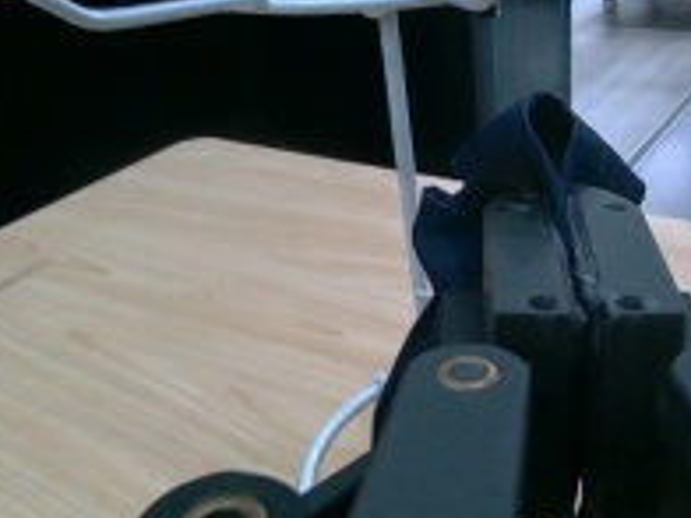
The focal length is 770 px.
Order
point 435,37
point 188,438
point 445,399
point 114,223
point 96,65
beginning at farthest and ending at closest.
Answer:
point 435,37 > point 96,65 > point 114,223 > point 188,438 > point 445,399

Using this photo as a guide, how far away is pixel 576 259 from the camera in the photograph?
0.295ft

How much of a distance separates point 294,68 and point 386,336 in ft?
3.967

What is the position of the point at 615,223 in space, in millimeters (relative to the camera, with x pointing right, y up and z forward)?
(34, 4, 94)

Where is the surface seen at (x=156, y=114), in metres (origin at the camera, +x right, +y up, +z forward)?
(-0.326, 0.259, 1.438)

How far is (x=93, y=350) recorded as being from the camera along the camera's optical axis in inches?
17.43

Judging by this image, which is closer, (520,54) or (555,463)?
(555,463)

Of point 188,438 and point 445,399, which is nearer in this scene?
point 445,399

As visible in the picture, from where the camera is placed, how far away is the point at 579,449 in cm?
8.4

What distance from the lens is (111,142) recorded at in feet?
4.540

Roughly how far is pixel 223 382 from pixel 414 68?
1201mm

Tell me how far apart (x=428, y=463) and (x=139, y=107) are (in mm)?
1421

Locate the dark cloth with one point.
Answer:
(537, 153)

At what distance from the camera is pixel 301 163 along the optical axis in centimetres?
62.6

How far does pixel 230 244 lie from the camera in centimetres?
52.3

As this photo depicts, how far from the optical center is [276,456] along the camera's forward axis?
1.143 feet

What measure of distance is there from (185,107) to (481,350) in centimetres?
146.9

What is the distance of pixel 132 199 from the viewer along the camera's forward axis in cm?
61.3
